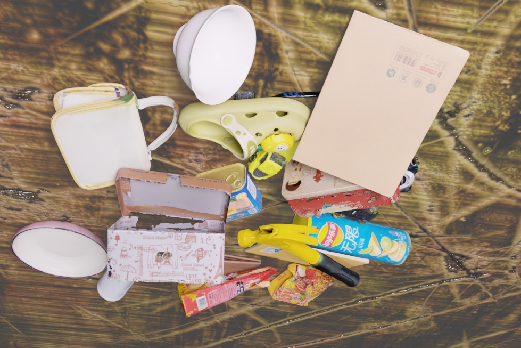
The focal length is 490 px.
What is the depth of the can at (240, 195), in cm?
83.0
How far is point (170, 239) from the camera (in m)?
0.693
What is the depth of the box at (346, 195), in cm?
75.6
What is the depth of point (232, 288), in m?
0.992
